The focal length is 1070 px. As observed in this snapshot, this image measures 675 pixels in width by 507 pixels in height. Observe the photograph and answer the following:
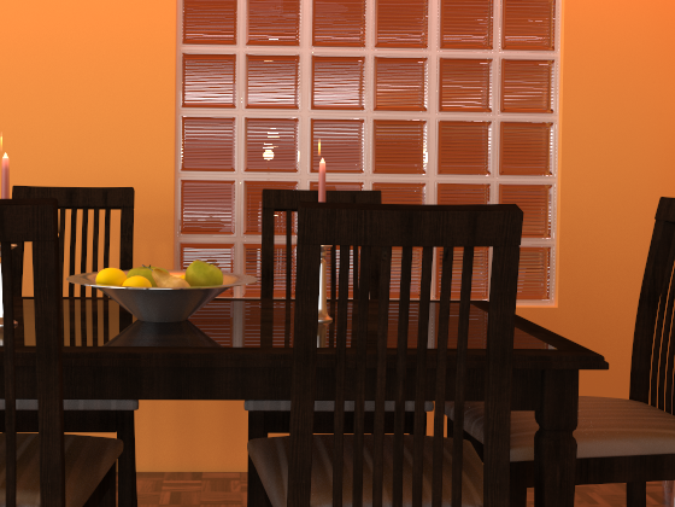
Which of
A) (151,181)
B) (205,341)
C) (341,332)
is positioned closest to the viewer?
(341,332)

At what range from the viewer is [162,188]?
2.93 metres

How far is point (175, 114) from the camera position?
2.93 metres

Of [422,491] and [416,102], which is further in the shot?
[416,102]

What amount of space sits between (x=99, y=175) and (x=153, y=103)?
0.82 feet

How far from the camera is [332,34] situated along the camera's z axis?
2.97 meters

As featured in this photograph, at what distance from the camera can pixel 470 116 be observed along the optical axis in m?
3.04

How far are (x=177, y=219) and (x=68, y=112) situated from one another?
0.42 m

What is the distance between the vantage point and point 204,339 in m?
1.66

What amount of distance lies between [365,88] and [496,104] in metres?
0.37

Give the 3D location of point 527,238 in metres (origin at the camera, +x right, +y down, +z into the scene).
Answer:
(0.53, -0.04, 3.07)

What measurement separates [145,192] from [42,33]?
52 cm

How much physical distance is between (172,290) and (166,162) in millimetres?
1236

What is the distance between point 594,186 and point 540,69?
0.36 metres

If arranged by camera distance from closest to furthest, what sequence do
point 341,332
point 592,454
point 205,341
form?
point 341,332 → point 205,341 → point 592,454

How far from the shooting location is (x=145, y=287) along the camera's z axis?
172cm

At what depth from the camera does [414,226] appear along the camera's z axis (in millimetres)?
1319

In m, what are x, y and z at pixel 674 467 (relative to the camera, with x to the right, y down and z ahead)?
(0.57, 0.36, 1.87)

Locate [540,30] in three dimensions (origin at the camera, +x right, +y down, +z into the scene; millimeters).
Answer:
(571, -628, 3034)

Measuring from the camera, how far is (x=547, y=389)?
1.63m

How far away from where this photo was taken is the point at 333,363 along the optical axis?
1.56 m

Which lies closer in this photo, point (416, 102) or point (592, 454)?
point (592, 454)

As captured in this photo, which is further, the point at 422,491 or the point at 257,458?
the point at 257,458
